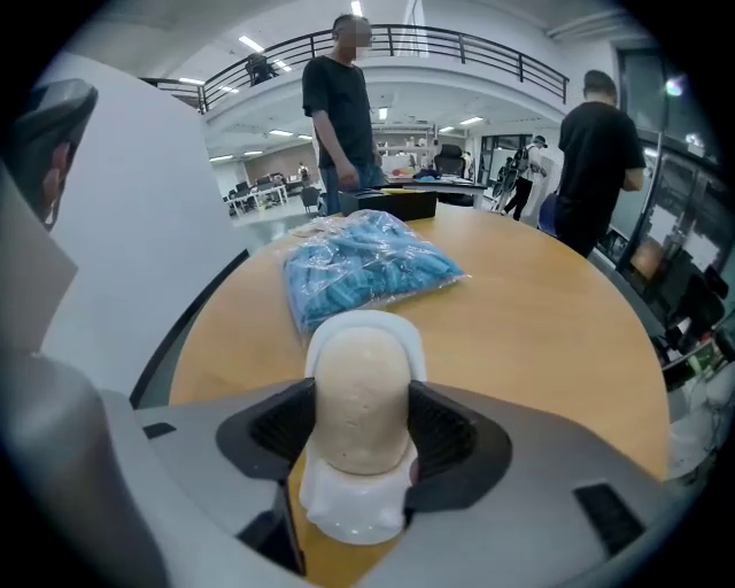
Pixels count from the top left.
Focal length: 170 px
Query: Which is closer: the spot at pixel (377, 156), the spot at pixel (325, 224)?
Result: spot at pixel (325, 224)
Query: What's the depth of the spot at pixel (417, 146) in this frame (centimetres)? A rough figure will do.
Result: 249
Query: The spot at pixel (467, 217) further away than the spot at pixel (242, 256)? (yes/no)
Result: no
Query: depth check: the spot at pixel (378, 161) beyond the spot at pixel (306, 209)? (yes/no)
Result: no
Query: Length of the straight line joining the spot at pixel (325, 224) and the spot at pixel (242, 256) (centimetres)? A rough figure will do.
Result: 233
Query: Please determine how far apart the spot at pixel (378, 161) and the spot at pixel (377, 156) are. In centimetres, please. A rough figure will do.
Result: 3
